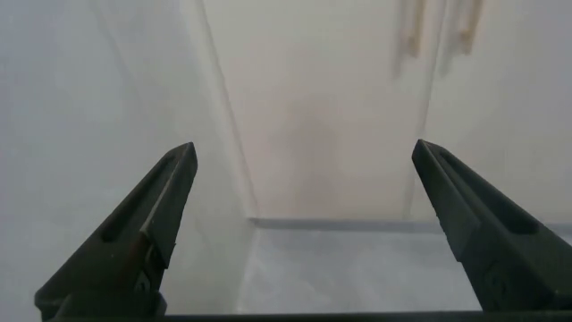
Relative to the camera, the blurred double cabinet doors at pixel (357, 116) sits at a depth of sixty centimetres.
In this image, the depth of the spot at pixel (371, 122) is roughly sixty centimetres.
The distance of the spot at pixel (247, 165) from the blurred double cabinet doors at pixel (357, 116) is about twenty-nine centimetres.
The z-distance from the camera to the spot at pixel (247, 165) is seventy-one centimetres.
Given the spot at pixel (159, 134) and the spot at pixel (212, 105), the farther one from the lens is the spot at pixel (212, 105).
